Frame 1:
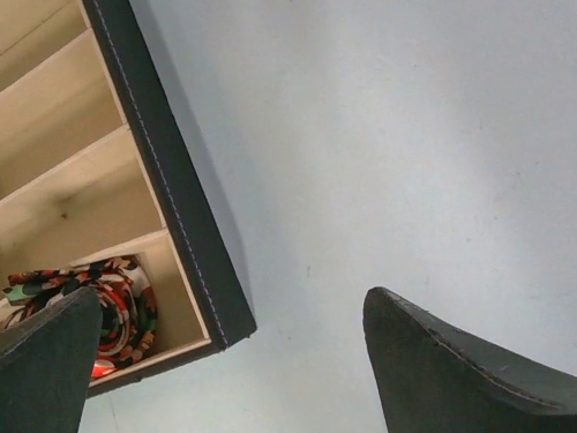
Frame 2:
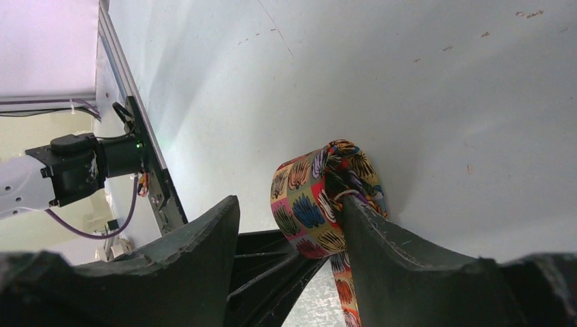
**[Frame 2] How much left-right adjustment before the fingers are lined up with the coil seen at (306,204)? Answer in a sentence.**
That's 0.3 inches to the right.

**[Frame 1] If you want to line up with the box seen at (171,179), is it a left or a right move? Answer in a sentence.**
For the box seen at (171,179), it's left.

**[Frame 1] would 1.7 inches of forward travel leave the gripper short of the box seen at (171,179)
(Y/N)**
Y

